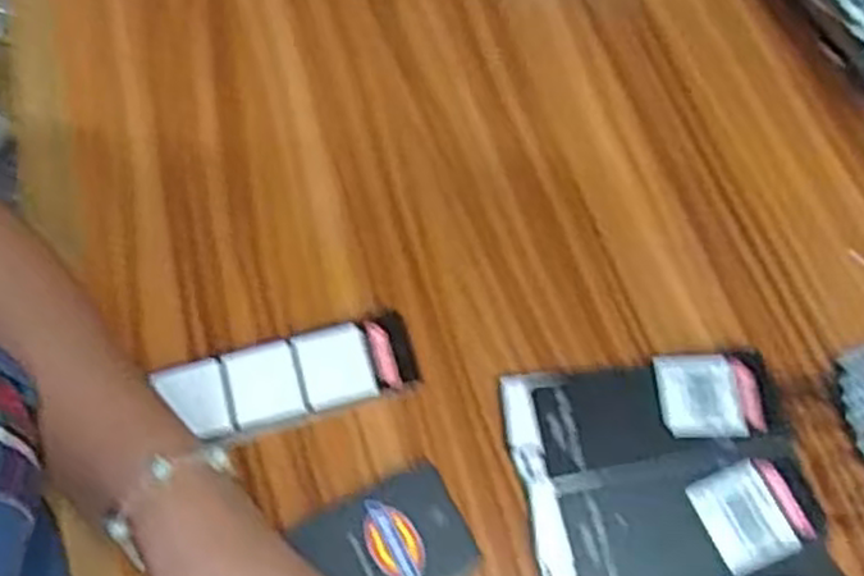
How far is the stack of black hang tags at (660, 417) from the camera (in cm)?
40.0
